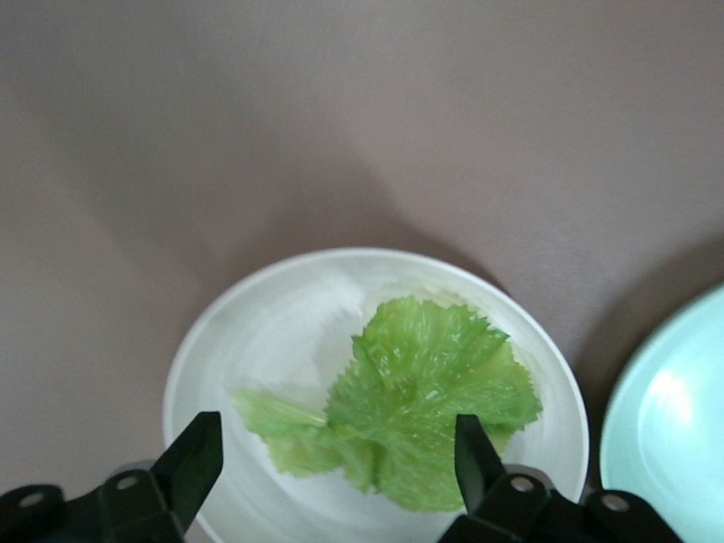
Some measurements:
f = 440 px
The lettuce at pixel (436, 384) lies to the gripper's right.
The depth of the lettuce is 8.3 inches.
